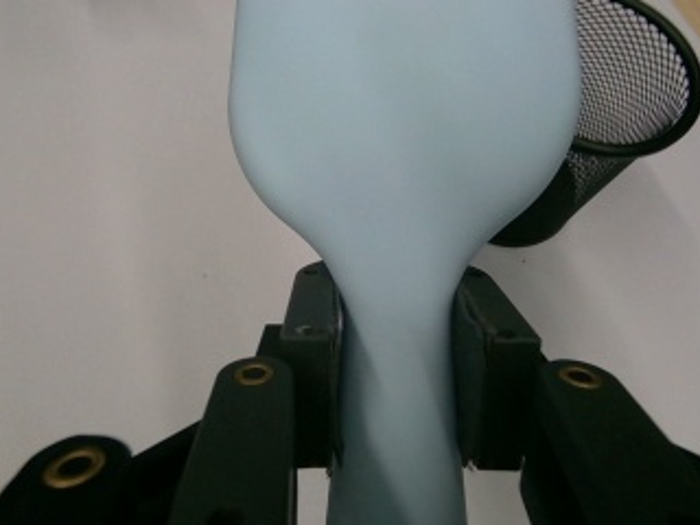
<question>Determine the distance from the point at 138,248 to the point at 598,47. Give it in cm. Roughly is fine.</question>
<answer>25</answer>
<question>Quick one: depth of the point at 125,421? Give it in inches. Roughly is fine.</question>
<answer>9</answer>
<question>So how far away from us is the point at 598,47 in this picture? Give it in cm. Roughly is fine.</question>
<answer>23</answer>
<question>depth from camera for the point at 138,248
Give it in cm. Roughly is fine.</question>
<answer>25</answer>
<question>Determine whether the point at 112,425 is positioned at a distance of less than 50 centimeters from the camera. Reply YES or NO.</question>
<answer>YES.</answer>
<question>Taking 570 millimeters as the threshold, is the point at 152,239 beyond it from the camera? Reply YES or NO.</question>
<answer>NO.</answer>
